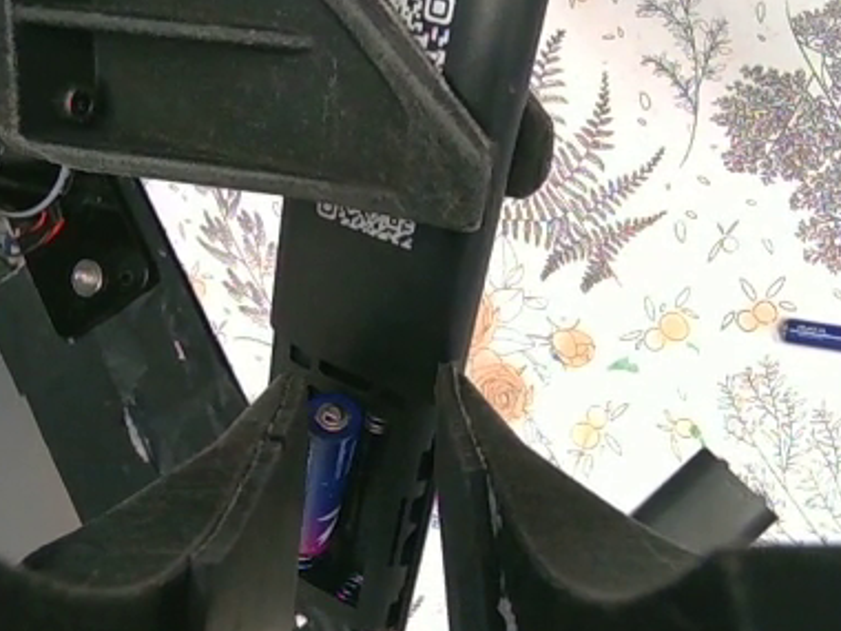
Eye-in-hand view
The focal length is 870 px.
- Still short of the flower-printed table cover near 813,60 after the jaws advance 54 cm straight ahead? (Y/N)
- N
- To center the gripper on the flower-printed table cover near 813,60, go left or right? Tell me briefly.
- The flower-printed table cover near 813,60 lies to the gripper's right.
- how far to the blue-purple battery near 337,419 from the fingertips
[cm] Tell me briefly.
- The blue-purple battery near 337,419 is located 1.4 cm from the end effector's fingertips.
